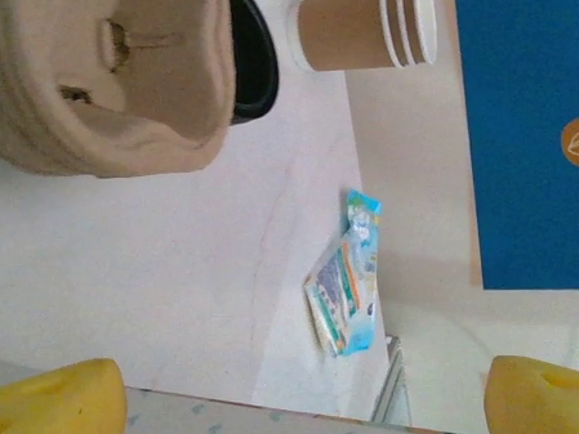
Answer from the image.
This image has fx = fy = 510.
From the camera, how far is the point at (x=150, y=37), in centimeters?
20.5
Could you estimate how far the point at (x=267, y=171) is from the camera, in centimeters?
39.7
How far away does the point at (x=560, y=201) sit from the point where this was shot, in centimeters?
61.1
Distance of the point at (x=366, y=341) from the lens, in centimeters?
58.7
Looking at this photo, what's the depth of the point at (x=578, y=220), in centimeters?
61.0
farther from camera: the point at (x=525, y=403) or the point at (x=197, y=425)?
point at (x=197, y=425)
